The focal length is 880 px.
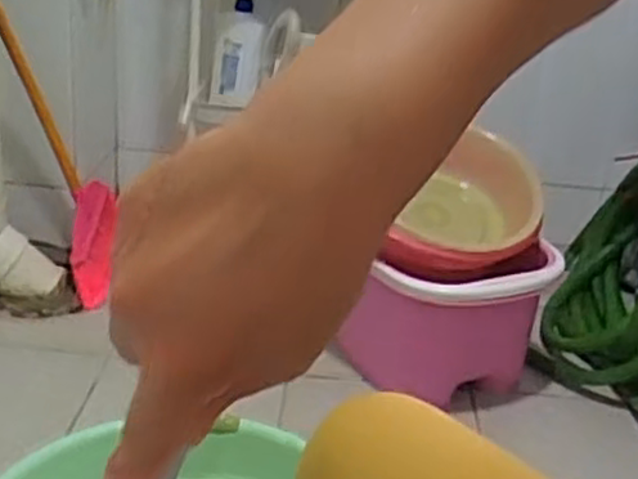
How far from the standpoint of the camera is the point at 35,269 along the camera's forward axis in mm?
1490

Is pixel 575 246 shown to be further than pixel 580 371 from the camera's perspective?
Yes

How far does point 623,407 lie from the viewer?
1358mm

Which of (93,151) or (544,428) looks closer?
(544,428)

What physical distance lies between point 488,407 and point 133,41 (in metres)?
0.966

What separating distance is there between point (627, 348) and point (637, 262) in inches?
14.18

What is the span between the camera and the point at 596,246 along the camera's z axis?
1.680 metres

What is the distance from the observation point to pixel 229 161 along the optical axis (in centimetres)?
27.7

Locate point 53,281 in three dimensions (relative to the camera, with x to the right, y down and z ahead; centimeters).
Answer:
(-45.6, 7.1, 149.8)

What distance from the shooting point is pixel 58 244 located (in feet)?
5.490

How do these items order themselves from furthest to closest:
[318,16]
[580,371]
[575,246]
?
[575,246] > [318,16] > [580,371]

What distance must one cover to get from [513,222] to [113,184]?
0.867m

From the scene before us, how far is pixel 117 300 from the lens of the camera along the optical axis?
0.286 m

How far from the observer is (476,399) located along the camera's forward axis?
1392 millimetres

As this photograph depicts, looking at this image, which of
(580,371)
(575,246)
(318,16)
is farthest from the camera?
(575,246)

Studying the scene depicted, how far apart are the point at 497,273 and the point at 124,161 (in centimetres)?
85.8

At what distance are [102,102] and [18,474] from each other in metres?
0.996

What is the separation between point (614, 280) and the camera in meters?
1.686

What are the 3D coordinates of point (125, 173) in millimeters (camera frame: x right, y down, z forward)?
(-403, -138, 1812)

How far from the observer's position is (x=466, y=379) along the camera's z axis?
137.7cm

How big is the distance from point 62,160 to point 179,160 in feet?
4.652

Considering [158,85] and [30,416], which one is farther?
[158,85]

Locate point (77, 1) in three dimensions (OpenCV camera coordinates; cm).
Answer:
(-45.9, -45.1, 163.5)
